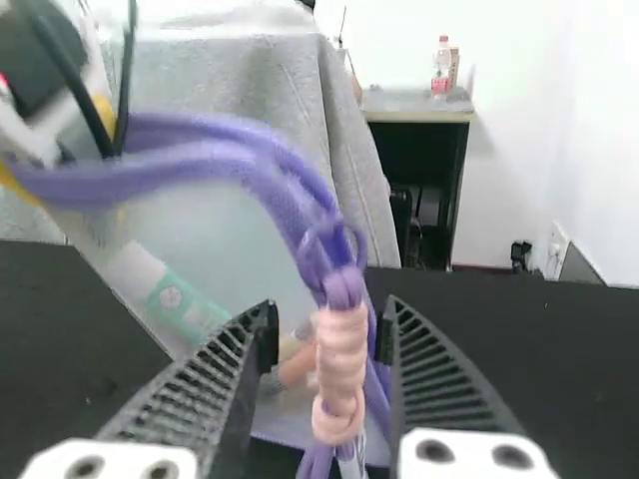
How far is the spot at pixel (x=469, y=174) from me, looking through this camera?
1. 241.2 cm
2. 170.5 cm
-> 2.
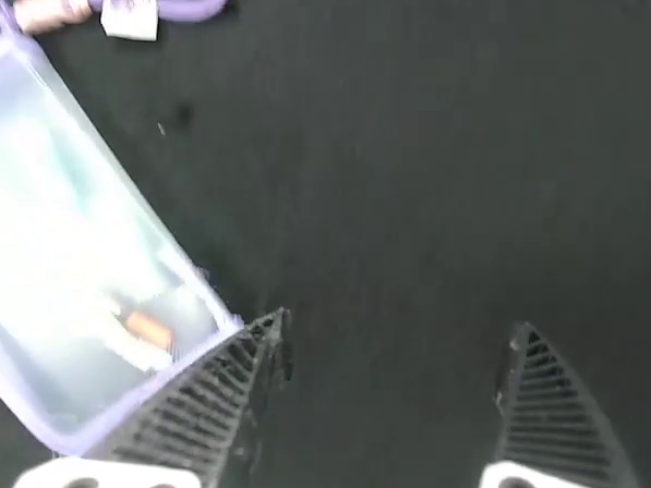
How far is the spot at pixel (x=212, y=303) from me, looking through this camera?
1. 43.5 cm
2. 29.6 cm
3. 20.1 cm
-> 2.
